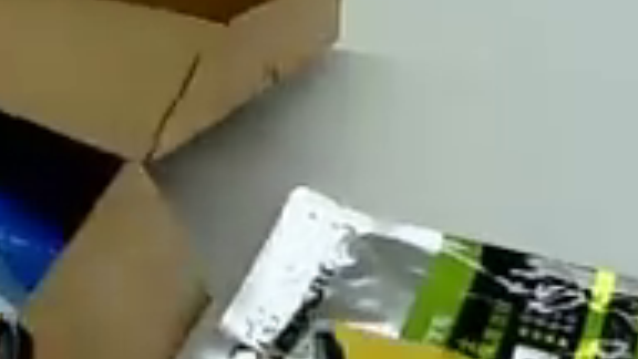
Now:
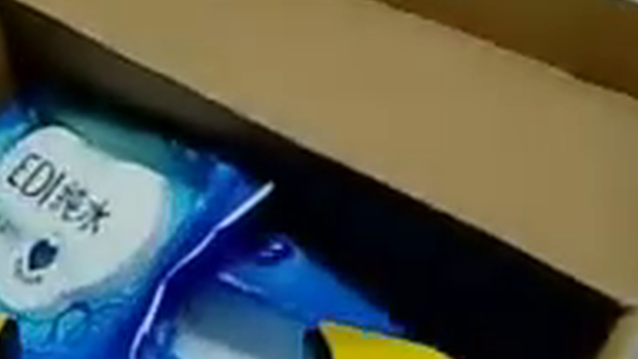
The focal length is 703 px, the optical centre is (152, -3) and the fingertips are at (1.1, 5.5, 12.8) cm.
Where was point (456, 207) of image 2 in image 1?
[36, 116]
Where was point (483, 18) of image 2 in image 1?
out of view
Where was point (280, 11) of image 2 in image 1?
out of view
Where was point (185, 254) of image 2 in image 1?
out of view
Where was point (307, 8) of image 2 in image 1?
out of view
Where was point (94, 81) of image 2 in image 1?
out of view
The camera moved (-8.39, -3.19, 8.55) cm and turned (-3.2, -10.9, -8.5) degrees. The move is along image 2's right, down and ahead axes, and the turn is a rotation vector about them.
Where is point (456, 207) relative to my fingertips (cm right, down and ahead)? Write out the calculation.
In image 1: (36, 116)
Lens distortion: too large to triangulate
Depth ≈ 16.8 cm
Right of the camera ≈ 8.1 cm
Down from the camera ≈ 5.6 cm
Offset = (right, down, depth) - fingertips = (8.1, 5.6, 16.8) - (1.1, 5.5, 12.8) = (7.0, 0.1, 4.0) cm
Would the fingertips close on that exact spot? no
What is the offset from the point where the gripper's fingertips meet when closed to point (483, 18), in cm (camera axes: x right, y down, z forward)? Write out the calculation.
In image 1: out of view, so can't triangulate
Depth ≈ 29.8 cm
Right of the camera ≈ 15.2 cm
Down from the camera ≈ 1.0 cm
Offset = (right, down, depth) - fingertips = (15.2, 1.0, 29.8) - (1.1, 5.5, 12.8) = (14.1, -4.5, 17.0) cm
Would the fingertips close on that exact spot? no
